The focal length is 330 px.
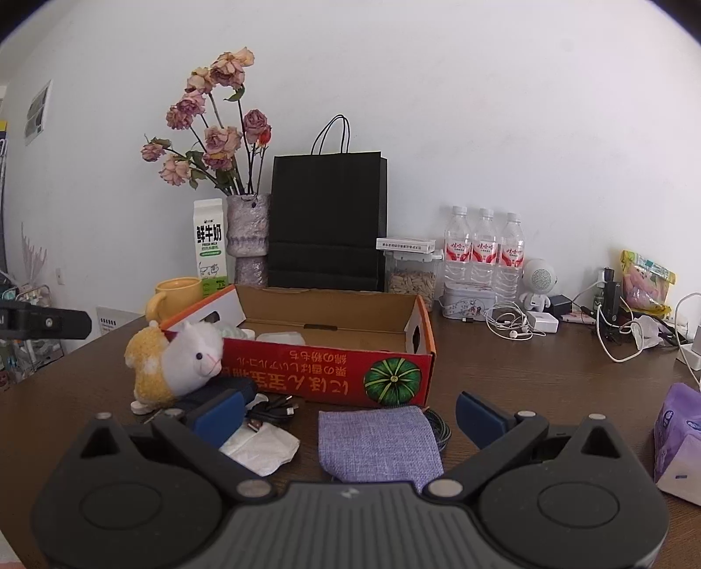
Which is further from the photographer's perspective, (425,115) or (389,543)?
(425,115)

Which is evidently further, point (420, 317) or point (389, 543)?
point (420, 317)

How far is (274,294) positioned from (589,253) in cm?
73.5

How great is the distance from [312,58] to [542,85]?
1.924ft

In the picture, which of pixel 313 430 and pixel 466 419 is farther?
pixel 313 430

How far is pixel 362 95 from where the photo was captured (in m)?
0.659

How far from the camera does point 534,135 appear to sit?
1.939 feet

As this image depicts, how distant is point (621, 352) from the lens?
0.480m

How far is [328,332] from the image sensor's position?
551mm

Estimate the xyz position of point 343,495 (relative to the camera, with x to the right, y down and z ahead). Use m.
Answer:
(-0.001, 0.033, 0.054)

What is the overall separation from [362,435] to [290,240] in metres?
0.543

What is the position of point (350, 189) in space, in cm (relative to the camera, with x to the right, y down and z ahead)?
(-0.3, -26.1, 63.7)

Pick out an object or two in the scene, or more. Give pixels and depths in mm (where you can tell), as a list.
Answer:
- purple tissue pack (679, 438)
- snack packet (646, 280)
- black cable (272, 412)
- cardboard box (333, 372): 335 mm
- purple cloth pouch (379, 440): 249 mm
- white tissue (261, 449): 262 mm

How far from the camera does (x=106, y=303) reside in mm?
1091

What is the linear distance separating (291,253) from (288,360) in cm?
42.4

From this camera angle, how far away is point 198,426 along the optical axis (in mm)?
90

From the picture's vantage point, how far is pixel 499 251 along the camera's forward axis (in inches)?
26.12

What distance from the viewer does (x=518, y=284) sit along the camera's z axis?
0.677m
